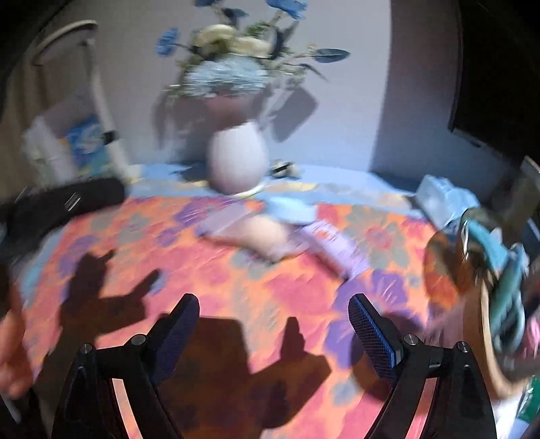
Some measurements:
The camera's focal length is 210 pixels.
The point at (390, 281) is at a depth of 20.9 cm.
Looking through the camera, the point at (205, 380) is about 15.0 cm away.
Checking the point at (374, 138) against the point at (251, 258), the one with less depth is the point at (251, 258).
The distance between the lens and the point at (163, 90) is 31.8 cm.
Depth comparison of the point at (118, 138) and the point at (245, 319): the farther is the point at (118, 138).
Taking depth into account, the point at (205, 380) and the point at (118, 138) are 61.0 cm apart.
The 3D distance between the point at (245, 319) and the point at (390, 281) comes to 16.6 cm.
